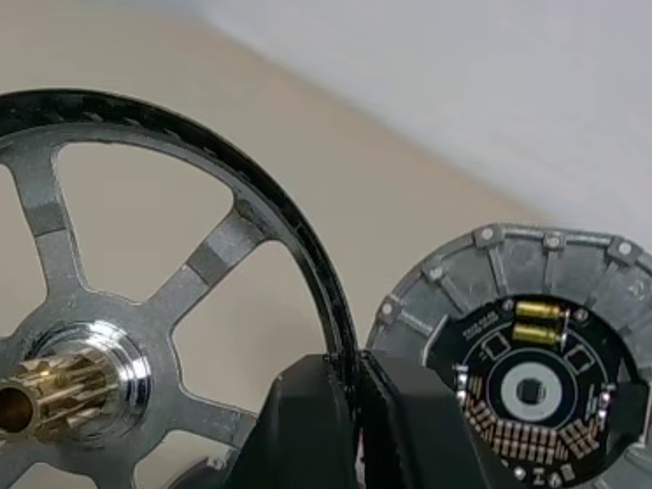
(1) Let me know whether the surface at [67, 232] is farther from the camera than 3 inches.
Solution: yes
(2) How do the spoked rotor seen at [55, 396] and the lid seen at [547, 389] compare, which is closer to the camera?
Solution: spoked rotor
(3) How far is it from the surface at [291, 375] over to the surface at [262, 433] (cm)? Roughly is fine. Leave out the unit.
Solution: 1
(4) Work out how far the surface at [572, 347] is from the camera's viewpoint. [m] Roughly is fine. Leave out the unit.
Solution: 0.19
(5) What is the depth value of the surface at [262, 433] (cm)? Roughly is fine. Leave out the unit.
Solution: 8
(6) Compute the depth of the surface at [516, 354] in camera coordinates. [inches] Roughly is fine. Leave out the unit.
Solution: 8
